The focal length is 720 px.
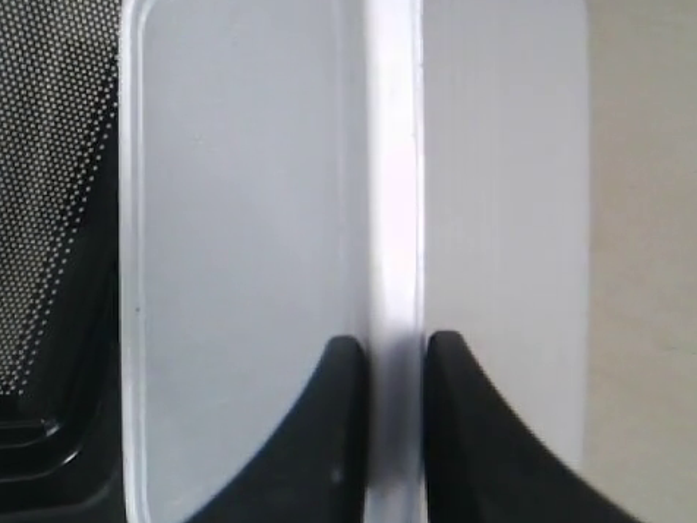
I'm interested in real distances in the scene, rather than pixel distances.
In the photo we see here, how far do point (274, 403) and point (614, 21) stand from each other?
15.3 centimetres

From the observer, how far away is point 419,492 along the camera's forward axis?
114 millimetres

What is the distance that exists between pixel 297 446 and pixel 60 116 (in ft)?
0.710

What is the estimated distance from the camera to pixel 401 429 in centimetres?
11.3

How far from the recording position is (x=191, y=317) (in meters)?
0.200

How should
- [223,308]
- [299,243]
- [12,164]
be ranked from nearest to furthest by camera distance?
1. [299,243]
2. [223,308]
3. [12,164]

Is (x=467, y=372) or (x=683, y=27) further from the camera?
(x=683, y=27)

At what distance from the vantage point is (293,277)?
15.7 cm

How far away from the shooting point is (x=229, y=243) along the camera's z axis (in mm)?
180

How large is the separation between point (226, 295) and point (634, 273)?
0.373 feet

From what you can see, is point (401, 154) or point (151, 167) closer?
point (401, 154)

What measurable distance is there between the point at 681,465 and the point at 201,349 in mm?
129

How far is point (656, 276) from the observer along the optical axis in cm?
19.9

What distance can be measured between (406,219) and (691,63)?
131mm

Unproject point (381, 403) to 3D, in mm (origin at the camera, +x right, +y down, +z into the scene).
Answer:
(5, 22, 113)

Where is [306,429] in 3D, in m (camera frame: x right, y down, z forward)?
(-0.005, 0.020, 0.088)

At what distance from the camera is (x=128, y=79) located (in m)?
0.218

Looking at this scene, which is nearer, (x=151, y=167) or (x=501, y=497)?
(x=501, y=497)

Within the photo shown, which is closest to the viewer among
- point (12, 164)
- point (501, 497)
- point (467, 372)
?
point (501, 497)

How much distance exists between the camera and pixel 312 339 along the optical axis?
0.152 m

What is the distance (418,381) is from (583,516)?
4.5cm

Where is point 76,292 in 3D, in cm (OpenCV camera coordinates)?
(-10.4, 1.1, 28.7)

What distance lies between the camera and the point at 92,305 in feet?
0.960
